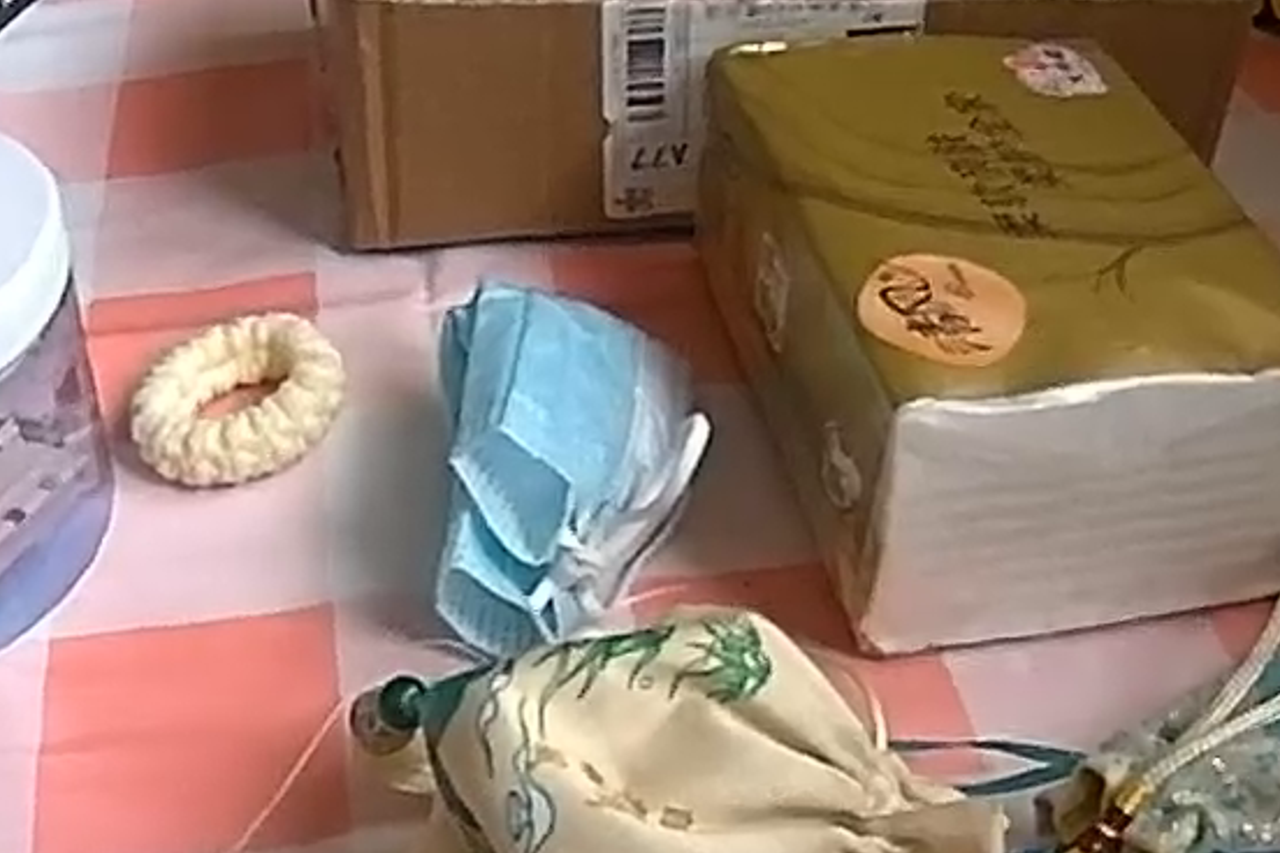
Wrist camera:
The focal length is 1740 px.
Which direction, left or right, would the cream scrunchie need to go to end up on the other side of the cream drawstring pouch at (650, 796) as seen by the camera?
Right

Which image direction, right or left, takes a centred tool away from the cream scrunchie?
Right

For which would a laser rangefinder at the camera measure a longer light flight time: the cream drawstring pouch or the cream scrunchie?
The cream scrunchie

